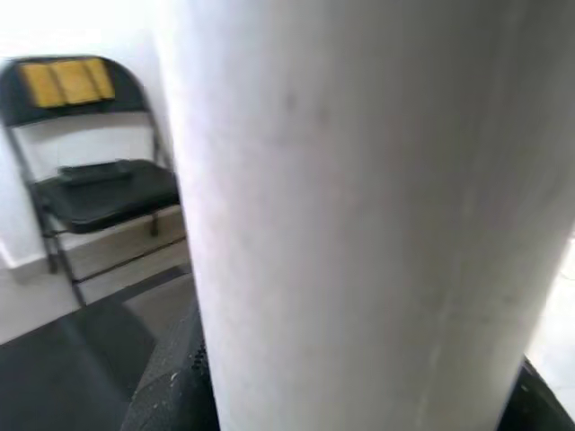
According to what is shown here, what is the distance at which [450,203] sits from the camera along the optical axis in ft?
0.143

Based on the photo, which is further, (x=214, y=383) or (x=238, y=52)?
(x=214, y=383)

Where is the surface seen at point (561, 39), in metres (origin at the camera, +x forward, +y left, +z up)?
(0.038, -0.029, 0.018)

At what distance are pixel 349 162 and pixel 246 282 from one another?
0.074ft

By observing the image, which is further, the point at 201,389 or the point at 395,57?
the point at 201,389

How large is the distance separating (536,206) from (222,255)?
42mm

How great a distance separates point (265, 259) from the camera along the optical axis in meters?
0.049

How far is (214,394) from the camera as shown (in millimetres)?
64

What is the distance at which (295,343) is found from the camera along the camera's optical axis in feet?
0.174

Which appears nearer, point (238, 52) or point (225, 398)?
point (238, 52)

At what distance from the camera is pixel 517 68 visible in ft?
0.126

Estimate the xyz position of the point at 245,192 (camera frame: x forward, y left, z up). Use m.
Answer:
(0.047, 0.005, 0.003)

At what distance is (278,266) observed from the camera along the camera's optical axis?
0.160 ft

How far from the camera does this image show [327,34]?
0.124 ft

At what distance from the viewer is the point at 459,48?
37 mm

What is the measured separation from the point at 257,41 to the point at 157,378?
0.055 metres

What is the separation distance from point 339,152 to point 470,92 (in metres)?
0.015
